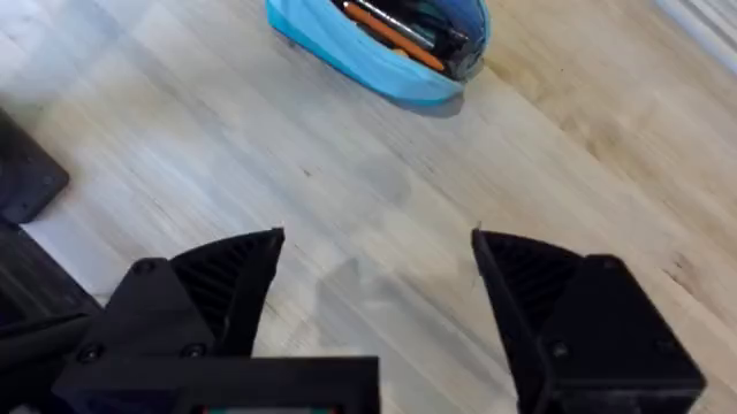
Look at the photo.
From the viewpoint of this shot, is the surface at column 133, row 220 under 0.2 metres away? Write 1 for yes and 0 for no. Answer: 0
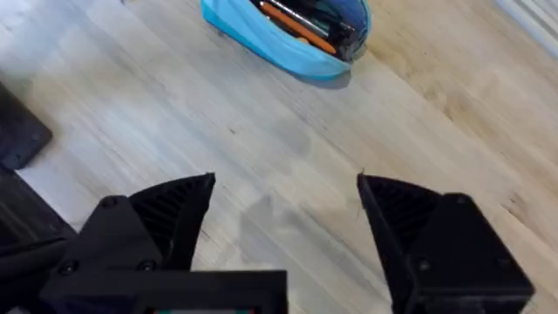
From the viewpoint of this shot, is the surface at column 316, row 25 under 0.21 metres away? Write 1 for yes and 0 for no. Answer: 0
